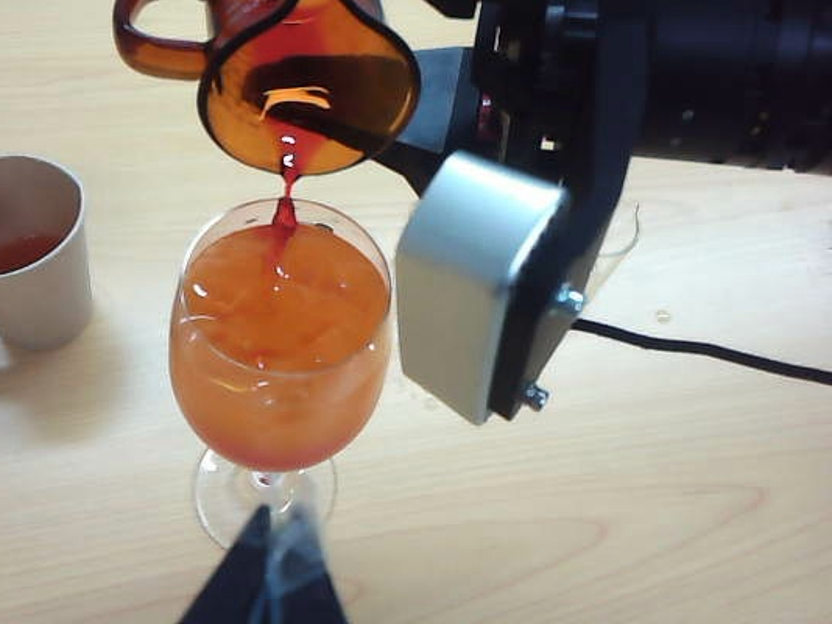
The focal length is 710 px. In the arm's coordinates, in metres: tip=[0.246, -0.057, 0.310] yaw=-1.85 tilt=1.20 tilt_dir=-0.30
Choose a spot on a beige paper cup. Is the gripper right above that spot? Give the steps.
Beige paper cup: at (30, 202)
Going straight down, the gripper lands: below the picture
Error right in the picture ≈ -0.151 m
Error up in the picture ≈ 0.232 m
Picture right, in the arm's axes = (cos(yaw), sin(yaw)) = (cos(-1.85), sin(-1.85)) = (-0.276, -0.961)
Picture up, in the arm's axes = (-sin(yaw), cos(yaw)) = (0.961, -0.276)
Move = error right × picture right + error up × picture up = -0.151 × (-0.276, -0.961) + 0.232 × (0.961, -0.276) = (0.265, 0.081) m
Goal = tip + move = (0.246, -0.057) + (0.265, 0.081) = (0.511, 0.024) m
Length of the move = √(0.265² + 0.081²) = 0.277 m
Lined up (within 0.02 m)? 0.277 ≥ 0.02, so no
